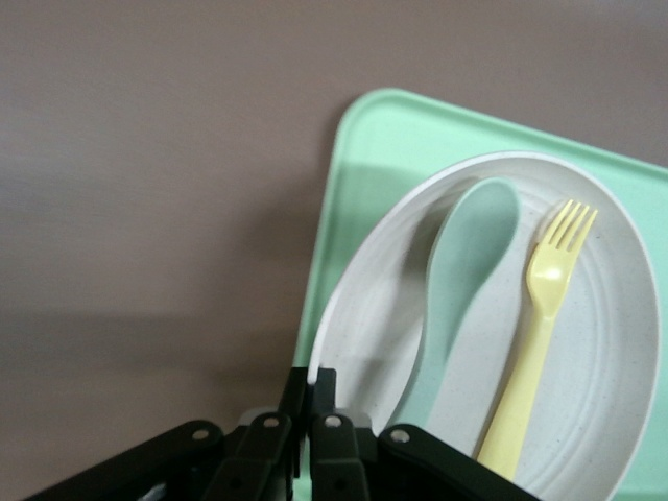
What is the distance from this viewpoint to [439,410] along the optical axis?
0.192 m

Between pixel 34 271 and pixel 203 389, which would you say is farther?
pixel 203 389

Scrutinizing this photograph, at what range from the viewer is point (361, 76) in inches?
9.19

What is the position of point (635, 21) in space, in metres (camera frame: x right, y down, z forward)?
(0.211, -0.165, 0.285)

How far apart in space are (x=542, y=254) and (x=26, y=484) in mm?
286

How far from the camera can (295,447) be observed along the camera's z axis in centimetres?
12.9

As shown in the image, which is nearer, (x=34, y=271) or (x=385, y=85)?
(x=34, y=271)

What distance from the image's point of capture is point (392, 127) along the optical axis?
239 millimetres

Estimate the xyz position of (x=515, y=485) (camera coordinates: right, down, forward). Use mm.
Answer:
(42, 54, 94)

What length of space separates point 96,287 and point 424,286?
0.543 ft

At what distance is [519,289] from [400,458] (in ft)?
0.426

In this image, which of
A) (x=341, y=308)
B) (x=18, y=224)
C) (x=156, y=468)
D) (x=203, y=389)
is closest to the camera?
(x=156, y=468)

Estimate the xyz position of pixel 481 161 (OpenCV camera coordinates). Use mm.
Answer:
(61, -40, 171)

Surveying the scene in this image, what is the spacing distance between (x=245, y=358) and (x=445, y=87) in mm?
202

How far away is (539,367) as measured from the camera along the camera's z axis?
0.204m

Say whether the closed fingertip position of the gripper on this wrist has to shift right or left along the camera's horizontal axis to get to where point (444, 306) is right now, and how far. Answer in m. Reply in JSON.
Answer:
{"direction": "right", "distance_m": 0.058}

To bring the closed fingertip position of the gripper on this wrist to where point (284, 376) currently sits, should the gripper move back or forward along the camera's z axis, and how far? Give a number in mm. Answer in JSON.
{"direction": "forward", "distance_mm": 74}

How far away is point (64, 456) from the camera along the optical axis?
0.689 feet

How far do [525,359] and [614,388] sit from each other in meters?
0.055

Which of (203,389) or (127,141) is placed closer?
(127,141)

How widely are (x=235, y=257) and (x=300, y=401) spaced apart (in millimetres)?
109

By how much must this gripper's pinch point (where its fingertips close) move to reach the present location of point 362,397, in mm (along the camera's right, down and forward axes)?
(21, 0, 12)

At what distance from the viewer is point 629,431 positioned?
0.675 ft

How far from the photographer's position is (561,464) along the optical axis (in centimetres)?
20.8

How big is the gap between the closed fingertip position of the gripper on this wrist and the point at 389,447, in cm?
6.3

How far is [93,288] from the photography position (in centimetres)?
20.7

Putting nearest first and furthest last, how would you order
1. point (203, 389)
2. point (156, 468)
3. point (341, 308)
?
point (156, 468) → point (341, 308) → point (203, 389)
